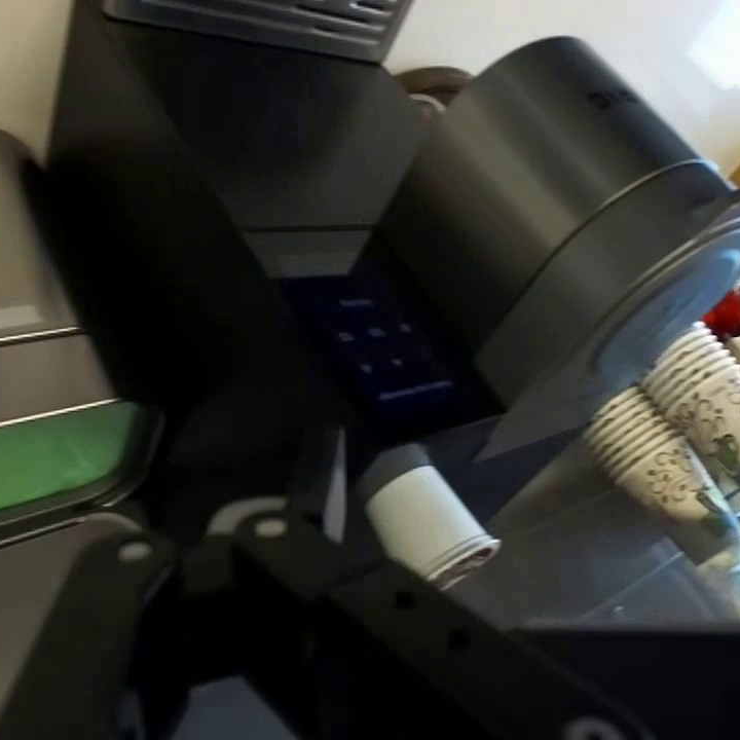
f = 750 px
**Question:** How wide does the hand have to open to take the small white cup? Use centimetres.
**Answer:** I'd estimate 4.0 centimeters.

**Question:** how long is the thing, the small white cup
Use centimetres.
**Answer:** About 6.2 centimeters, I think.

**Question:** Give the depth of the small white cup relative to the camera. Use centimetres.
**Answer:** Around 32.2 centimeters.

